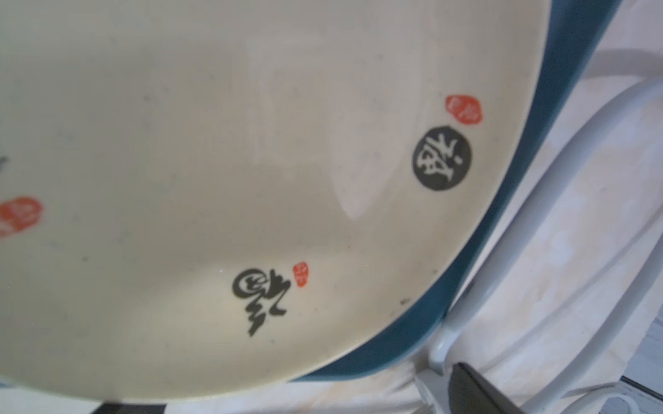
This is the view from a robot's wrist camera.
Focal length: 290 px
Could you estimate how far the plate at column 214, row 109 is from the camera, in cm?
It's roughly 7.3 cm from the lens.

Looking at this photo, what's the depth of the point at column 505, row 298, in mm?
Looks like 157 mm.

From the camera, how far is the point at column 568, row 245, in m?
0.159 m, roughly.

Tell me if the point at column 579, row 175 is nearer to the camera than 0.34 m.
yes

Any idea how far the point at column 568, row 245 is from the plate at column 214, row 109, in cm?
18.0 cm

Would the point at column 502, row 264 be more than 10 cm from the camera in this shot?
yes

